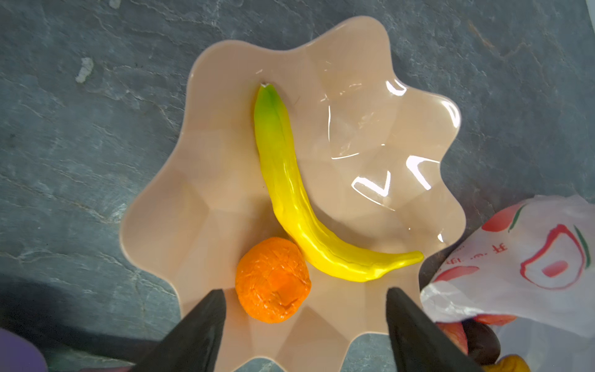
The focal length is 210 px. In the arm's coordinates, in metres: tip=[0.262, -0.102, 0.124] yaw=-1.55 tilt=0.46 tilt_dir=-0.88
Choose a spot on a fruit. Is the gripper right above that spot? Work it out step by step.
Fruit: at (273, 284)
Spot straight below the gripper: (257, 222)
Gap right in the picture ~ 0.002 m
Gap up in the picture ~ -0.028 m
Picture right, in the arm's axes = (cos(yaw), sin(yaw)) = (cos(-1.55), sin(-1.55)) = (0.021, -1.000)
Picture up, in the arm's axes = (-sin(yaw), cos(yaw)) = (1.000, 0.021)
Move = gap right * picture right + gap up * picture up = 0.002 * (0.021, -1.000) + (-0.028) * (1.000, 0.021) = (-0.028, -0.003) m
New position = tip + move = (0.262, -0.102) + (-0.028, -0.003) = (0.234, -0.105) m
Distance to move = sqrt((-0.028)**2 + (-0.003)**2) = 0.028 m
Lined up (within 0.02 m)? 0.028 >= 0.02, so no
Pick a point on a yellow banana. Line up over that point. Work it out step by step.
Yellow banana: at (354, 264)
Spot straight below the gripper: (257, 222)
Gap right in the picture ~ 0.074 m
Gap up in the picture ~ -0.031 m
Picture right, in the arm's axes = (cos(yaw), sin(yaw)) = (cos(-1.55), sin(-1.55)) = (0.021, -1.000)
Picture up, in the arm's axes = (-sin(yaw), cos(yaw)) = (1.000, 0.021)
Move = gap right * picture right + gap up * picture up = 0.074 * (0.021, -1.000) + (-0.031) * (1.000, 0.021) = (-0.029, -0.075) m
New position = tip + move = (0.262, -0.102) + (-0.029, -0.075) = (0.233, -0.177) m
Distance to move = sqrt((-0.029)**2 + (-0.075)**2) = 0.080 m
Lined up already (within 0.02 m)? 0.080 >= 0.02, so no
